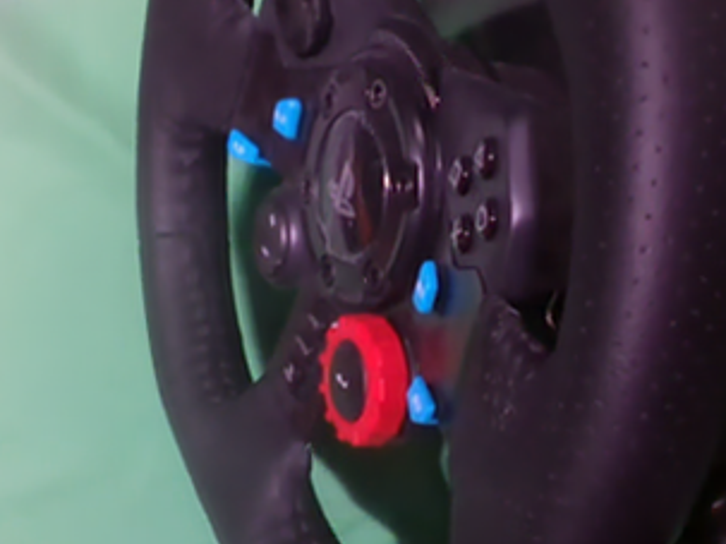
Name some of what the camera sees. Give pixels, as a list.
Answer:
- red dial [367,384]

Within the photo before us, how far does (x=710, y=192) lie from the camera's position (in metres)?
0.163

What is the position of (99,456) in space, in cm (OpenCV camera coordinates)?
(-11.8, 8.3, 48.5)

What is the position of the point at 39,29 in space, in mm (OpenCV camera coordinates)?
(-145, -108, 502)

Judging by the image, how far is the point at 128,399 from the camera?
484 mm

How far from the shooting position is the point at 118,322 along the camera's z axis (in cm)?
48.7

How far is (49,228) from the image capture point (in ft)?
1.633

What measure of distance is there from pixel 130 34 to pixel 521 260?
1.108 ft

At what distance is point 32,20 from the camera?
0.503 m

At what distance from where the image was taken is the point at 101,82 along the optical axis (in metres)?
0.493

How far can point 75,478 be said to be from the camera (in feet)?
1.598

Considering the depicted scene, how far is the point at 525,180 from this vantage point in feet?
0.661
